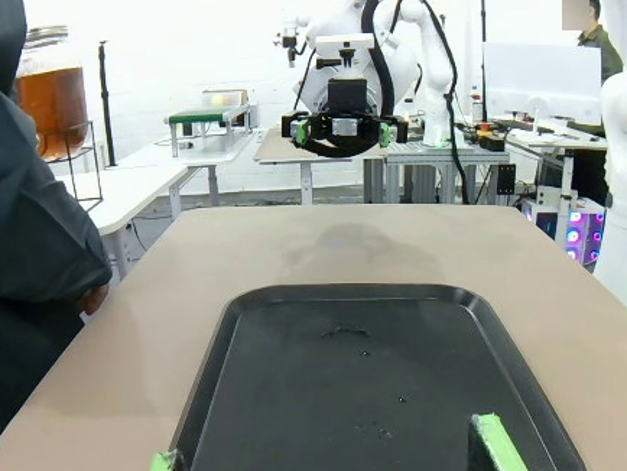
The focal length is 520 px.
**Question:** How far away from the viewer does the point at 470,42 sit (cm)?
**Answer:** 337.6 centimetres or so.

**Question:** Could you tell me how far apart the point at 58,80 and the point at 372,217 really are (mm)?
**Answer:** Estimated: 628 millimetres.

